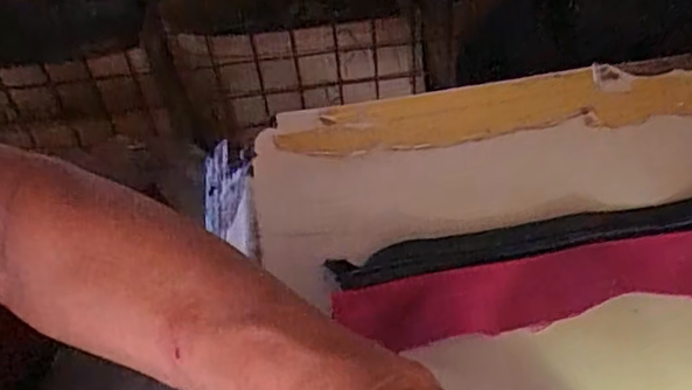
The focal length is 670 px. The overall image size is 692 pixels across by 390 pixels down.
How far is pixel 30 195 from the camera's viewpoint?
1.021ft

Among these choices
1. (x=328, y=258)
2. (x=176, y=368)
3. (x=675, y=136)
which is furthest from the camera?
(x=675, y=136)

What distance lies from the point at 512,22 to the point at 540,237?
2.432 feet

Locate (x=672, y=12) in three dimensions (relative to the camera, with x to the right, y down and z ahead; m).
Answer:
(0.536, -0.300, 1.059)

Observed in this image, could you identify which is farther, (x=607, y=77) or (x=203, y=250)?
(x=607, y=77)

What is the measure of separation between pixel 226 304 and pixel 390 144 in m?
0.171

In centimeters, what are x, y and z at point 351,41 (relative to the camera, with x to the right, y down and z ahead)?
(1.0, -22.1, 97.2)

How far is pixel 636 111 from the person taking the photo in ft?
1.367

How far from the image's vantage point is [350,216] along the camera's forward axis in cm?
37.3

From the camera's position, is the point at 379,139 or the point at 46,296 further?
the point at 379,139

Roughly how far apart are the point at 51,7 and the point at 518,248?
81.5 centimetres

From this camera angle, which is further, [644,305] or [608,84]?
[608,84]

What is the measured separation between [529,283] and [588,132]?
130 mm

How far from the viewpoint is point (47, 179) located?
12.60 inches

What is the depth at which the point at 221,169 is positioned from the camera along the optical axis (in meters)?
0.431

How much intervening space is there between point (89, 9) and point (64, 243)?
28.85 inches

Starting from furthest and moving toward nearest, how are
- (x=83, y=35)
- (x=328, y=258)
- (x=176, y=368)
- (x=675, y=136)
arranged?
(x=83, y=35) → (x=675, y=136) → (x=328, y=258) → (x=176, y=368)

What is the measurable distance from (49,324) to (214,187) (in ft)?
0.447

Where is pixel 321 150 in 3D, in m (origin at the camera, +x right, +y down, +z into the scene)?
(-0.014, -0.027, 0.414)

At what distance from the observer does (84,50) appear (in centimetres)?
96.2

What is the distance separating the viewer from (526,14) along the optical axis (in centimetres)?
102.7

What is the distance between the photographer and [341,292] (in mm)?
331

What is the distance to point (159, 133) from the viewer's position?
3.310ft
